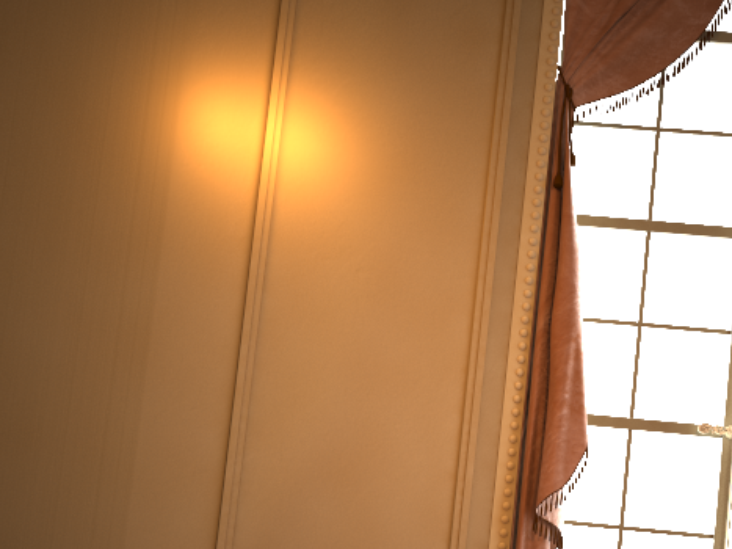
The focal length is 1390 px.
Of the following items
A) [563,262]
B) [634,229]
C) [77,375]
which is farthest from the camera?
[634,229]

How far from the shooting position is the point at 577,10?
13.9ft

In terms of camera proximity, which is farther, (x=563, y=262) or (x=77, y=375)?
(x=563, y=262)

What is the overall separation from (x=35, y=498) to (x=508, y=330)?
1395 millimetres

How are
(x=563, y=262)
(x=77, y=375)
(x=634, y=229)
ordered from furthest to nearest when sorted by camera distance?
(x=634, y=229) > (x=563, y=262) > (x=77, y=375)

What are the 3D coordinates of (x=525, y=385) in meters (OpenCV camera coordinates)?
(0.46, 0.32, 4.00)

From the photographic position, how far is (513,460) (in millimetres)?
3954

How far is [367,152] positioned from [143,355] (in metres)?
0.87

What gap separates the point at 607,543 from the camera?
4.13 metres

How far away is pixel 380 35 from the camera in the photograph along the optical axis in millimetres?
4139

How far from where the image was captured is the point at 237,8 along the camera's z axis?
13.2 ft

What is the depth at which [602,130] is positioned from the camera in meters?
4.41

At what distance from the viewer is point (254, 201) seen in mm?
3962

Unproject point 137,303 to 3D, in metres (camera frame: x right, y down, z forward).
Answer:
(-0.61, 0.08, 3.80)

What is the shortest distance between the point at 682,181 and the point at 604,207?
0.26 meters

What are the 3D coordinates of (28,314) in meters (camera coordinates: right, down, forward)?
(-0.87, 0.11, 3.69)

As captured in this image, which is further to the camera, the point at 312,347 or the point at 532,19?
the point at 532,19

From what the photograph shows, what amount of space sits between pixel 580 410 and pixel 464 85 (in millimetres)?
1021

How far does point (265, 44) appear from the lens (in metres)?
4.05

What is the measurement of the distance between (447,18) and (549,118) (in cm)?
42

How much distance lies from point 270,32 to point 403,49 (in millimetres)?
388

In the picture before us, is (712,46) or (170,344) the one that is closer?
(170,344)

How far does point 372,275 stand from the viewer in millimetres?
4008
